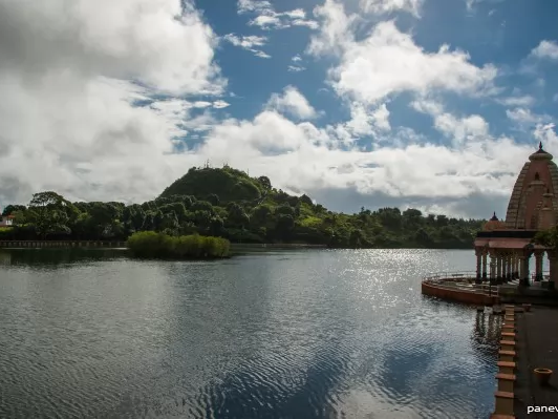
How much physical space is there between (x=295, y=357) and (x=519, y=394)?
12377mm

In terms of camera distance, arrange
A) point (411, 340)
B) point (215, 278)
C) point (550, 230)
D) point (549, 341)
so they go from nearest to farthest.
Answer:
point (549, 341), point (411, 340), point (550, 230), point (215, 278)

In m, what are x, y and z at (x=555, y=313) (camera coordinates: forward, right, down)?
(33.82, 17.90, 6.73)

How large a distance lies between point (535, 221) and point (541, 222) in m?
5.13

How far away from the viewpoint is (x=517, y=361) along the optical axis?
21156 millimetres

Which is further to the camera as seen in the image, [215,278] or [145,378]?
[215,278]

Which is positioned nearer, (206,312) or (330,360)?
(330,360)

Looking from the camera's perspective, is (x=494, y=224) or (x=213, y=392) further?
(x=494, y=224)

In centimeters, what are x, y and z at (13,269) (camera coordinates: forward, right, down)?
(7217, -3644, 821)

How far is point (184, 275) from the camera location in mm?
70291

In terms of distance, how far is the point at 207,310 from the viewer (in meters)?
42.1

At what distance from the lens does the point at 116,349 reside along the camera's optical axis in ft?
94.1

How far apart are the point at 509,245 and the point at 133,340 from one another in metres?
31.9

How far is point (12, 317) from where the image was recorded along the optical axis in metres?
37.5

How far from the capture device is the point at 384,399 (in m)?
20.9

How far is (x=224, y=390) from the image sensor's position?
2203 cm

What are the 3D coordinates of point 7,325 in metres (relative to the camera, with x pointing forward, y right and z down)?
(34.80, -17.92, 7.63)

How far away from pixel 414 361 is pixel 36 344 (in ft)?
67.7

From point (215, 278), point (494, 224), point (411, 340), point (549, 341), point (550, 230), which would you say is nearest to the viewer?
point (549, 341)

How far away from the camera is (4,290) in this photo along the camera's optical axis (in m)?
51.2

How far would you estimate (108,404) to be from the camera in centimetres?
2032

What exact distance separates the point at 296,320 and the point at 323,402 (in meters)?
17.5

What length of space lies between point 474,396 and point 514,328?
8.80m
